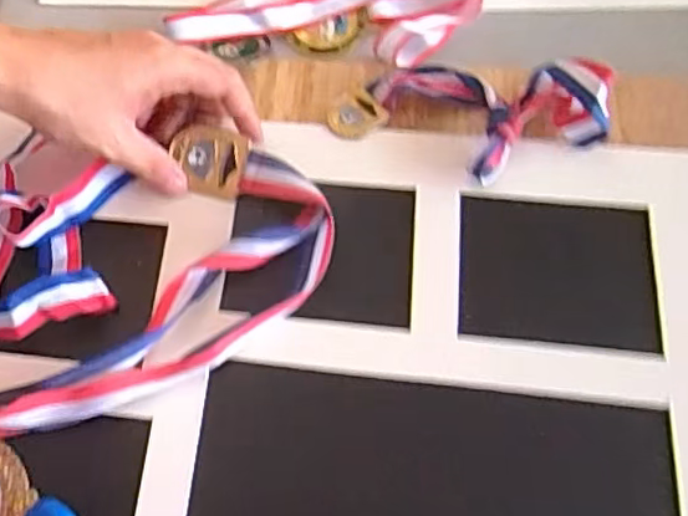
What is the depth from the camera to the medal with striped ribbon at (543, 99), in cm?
44.2
